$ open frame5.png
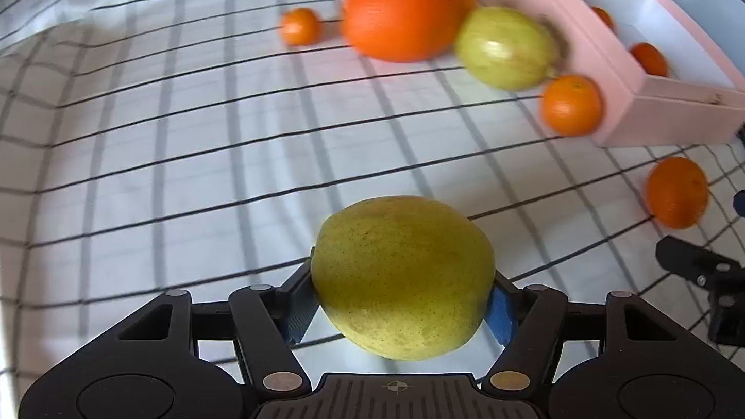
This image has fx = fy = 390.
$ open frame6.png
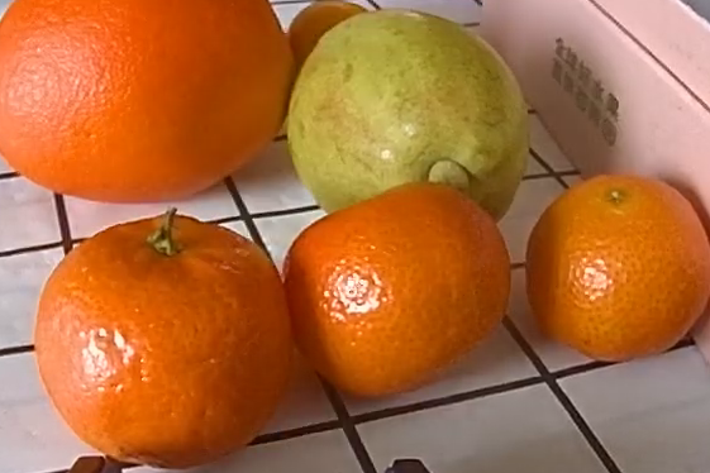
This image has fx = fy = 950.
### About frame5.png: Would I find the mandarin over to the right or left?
right

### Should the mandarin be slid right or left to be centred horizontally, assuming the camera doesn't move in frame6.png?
right

